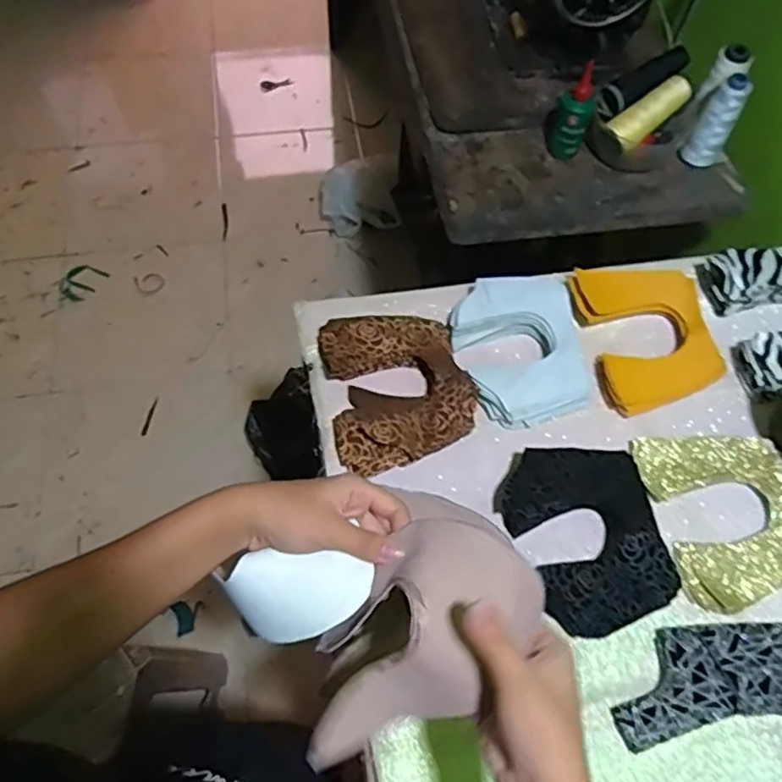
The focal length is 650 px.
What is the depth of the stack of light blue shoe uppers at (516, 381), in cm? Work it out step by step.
Edge pixels: (491, 278), (528, 427)
Real size ≈ 15.5 cm
Apparent size = √((528 − 491)² + (427 − 278)²) = 154 px
Depth = focal length × real size ÷ apparent size = 650 × 15.5 ÷ 154 = 65.4 cm
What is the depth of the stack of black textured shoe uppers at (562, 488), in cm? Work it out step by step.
Edge pixels: (533, 448), (624, 626)
Real size ≈ 17.5 cm
Apparent size = √((624 − 533)² + (626 − 448)²) = 200 px
Depth = focal length × real size ÷ apparent size = 650 × 17.5 ÷ 200 = 56.9 cm
